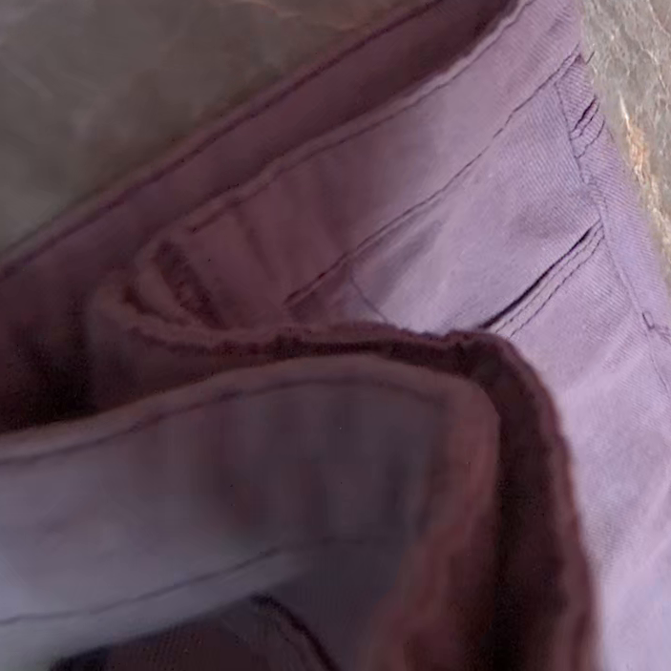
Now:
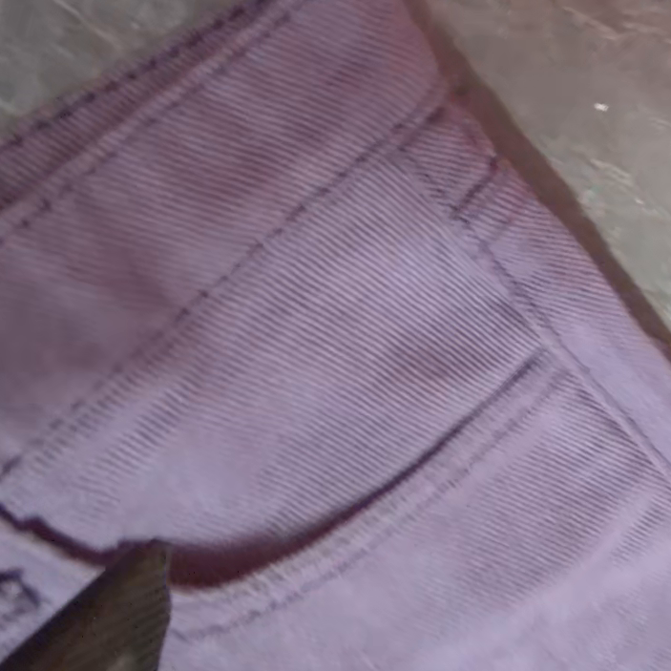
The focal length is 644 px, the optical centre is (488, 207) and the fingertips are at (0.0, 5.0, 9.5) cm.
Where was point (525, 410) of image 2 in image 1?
[579, 264]
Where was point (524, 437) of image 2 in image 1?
[575, 282]
